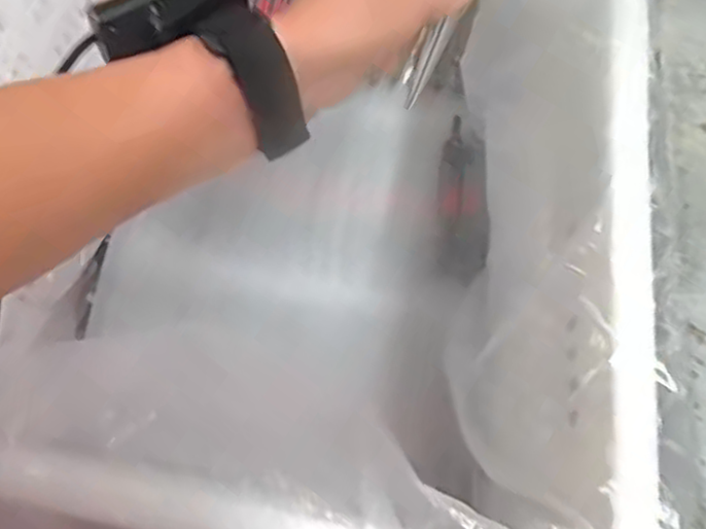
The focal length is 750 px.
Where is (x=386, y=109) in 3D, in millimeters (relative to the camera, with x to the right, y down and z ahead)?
(24, -121, 571)

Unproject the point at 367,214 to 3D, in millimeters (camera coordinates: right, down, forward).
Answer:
(9, -38, 540)

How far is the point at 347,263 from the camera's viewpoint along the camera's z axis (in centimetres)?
53.1

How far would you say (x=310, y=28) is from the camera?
294mm

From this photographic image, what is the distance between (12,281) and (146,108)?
0.279 ft

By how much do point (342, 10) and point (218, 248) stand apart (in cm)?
25.8

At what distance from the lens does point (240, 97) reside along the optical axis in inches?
11.23

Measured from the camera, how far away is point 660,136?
40.7 centimetres

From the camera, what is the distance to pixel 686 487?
35.6 cm

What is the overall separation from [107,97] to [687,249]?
11.56 inches

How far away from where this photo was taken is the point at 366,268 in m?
0.531

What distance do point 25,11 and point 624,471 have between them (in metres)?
0.391

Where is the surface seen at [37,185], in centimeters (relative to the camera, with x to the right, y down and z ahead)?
(-11.4, -2.8, 25.8)

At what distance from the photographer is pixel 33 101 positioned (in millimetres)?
251

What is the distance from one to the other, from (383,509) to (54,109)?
178 millimetres

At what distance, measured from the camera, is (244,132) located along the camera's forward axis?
11.52 inches

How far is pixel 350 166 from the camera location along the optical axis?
0.549 metres

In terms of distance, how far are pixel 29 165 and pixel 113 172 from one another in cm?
3.0
